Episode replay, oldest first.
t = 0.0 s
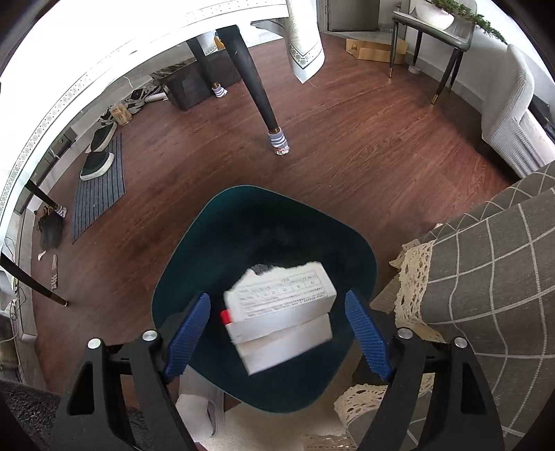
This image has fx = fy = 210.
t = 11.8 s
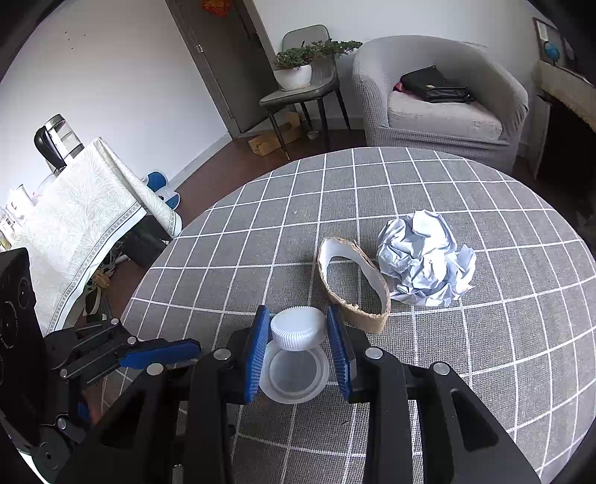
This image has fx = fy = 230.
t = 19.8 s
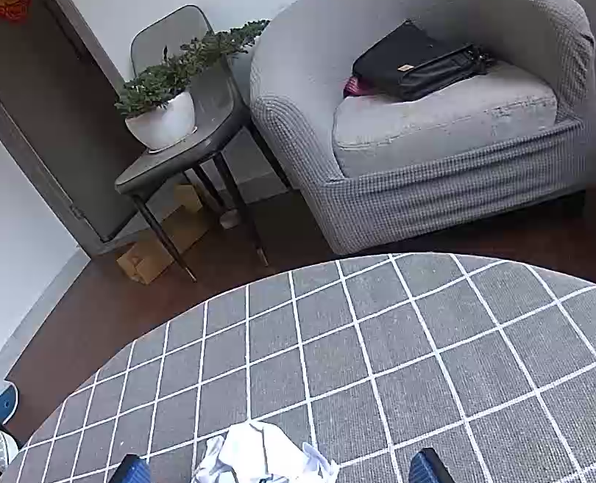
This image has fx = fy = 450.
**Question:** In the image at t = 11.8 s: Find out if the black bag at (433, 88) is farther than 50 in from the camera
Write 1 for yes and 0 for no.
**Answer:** 0

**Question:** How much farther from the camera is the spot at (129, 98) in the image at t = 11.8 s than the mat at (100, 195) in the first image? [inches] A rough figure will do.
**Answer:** 17 in

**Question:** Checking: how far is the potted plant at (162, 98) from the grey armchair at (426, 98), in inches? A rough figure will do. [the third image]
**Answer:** 27 in

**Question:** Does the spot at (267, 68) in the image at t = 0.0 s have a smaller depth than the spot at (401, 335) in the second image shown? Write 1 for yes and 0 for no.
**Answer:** 0

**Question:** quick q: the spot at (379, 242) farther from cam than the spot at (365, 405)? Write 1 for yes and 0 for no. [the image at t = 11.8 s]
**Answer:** 1

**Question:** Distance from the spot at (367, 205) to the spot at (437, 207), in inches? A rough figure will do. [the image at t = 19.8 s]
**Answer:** 6 in

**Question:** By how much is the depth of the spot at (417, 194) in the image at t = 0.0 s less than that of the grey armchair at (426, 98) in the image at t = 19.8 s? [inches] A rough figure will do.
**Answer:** 15 in

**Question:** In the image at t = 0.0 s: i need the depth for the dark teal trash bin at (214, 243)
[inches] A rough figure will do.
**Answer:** 12 in

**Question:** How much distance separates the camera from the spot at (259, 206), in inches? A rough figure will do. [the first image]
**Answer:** 11 in

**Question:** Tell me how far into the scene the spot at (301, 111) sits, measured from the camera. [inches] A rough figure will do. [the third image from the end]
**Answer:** 28 in

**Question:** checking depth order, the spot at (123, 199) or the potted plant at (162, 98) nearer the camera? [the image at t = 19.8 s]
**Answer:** the potted plant at (162, 98)

